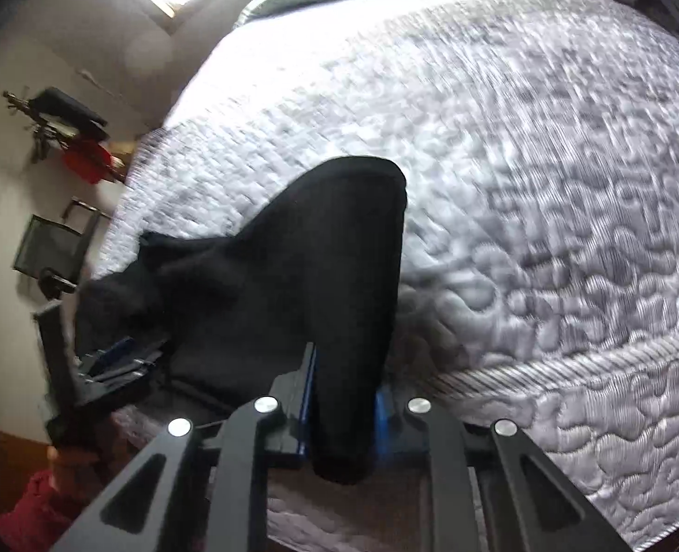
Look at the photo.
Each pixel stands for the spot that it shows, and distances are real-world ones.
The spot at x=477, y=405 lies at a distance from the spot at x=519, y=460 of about ten centimetres.
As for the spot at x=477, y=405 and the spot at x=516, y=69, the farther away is the spot at x=516, y=69.
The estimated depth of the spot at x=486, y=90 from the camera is twenty centimetres.
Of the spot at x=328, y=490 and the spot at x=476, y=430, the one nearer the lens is the spot at x=476, y=430.
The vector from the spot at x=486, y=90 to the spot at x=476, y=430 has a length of twenty-eight centimetres.
